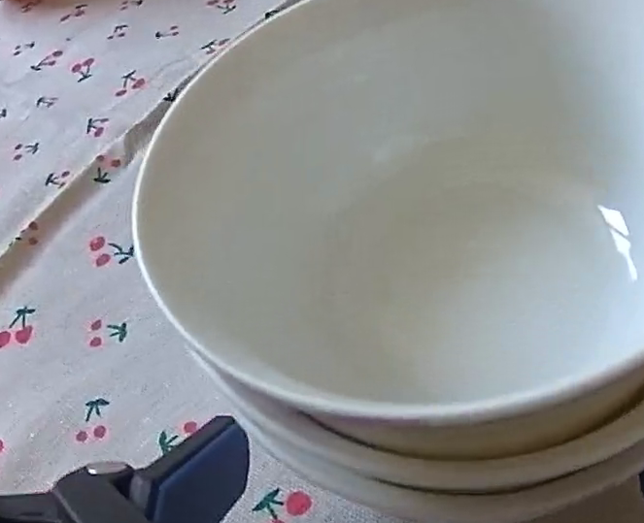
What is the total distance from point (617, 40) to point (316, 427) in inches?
3.72

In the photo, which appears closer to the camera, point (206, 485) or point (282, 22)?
point (206, 485)

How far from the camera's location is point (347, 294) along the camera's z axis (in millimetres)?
146

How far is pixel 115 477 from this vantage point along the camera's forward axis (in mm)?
105

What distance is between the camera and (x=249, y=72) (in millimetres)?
145

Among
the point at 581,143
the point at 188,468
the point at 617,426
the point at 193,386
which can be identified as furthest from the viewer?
the point at 193,386

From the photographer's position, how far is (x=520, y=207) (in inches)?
5.88

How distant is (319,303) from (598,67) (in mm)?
74

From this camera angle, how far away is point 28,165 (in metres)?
0.279

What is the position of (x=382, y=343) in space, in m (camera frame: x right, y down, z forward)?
(0.011, 0.016, 0.138)

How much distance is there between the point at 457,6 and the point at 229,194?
0.062 meters

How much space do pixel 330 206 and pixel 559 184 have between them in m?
0.049

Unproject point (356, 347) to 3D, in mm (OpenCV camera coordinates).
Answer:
(7, 17, 138)

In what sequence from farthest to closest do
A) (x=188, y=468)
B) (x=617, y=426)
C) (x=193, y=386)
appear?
(x=193, y=386) > (x=188, y=468) > (x=617, y=426)

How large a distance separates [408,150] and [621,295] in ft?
0.187

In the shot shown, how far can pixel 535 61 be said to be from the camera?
14.4cm

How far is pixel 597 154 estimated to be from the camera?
0.140 metres

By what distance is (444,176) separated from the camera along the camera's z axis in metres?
0.157

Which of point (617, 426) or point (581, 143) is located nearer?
point (617, 426)

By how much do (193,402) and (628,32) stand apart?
0.143m

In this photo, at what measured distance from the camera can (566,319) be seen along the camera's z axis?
13.0 cm

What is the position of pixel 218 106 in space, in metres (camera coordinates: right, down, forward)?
(-0.021, -0.031, 0.142)

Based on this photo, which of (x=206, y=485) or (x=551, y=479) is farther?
(x=206, y=485)
